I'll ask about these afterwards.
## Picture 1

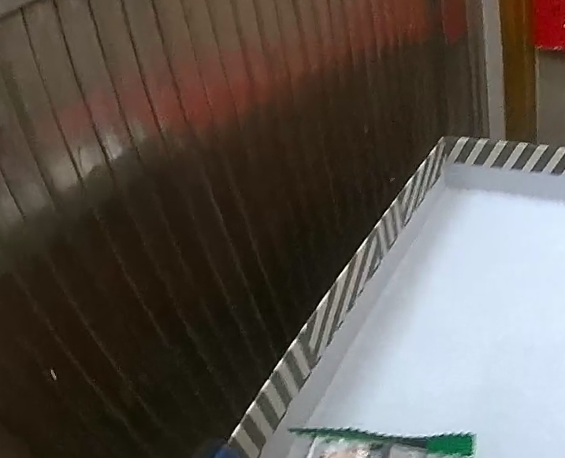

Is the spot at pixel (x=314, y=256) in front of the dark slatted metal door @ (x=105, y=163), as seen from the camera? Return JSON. {"answer": false}
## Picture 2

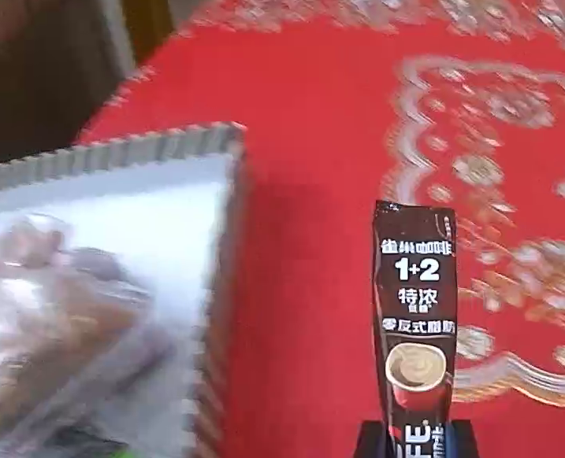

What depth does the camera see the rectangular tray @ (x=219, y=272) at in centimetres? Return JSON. {"answer_cm": 19.4}
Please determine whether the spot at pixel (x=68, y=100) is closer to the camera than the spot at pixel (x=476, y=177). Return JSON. {"answer": false}
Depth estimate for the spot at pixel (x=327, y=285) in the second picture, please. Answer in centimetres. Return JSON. {"answer_cm": 21.8}
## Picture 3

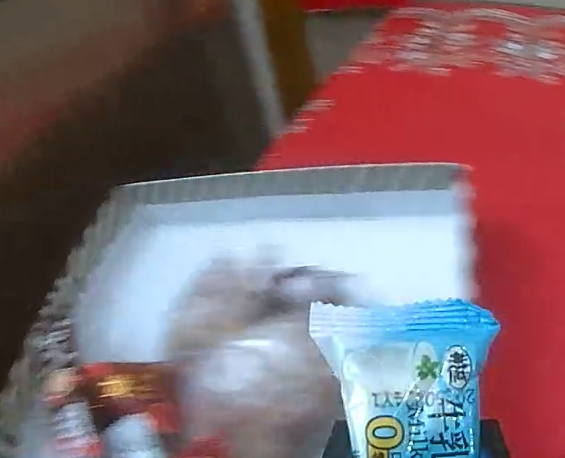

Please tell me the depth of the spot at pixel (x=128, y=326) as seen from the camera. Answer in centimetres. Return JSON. {"answer_cm": 27.2}
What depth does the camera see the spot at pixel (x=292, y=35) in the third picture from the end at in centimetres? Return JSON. {"answer_cm": 38.8}
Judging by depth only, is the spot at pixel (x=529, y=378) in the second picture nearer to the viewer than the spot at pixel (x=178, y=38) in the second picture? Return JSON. {"answer": true}
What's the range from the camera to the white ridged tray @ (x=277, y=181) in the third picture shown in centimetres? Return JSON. {"answer_cm": 28.5}
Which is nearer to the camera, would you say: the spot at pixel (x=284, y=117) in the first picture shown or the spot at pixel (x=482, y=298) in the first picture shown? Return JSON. {"answer": "spot at pixel (x=482, y=298) in the first picture shown"}
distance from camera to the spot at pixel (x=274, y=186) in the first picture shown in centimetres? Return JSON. {"answer_cm": 40.8}
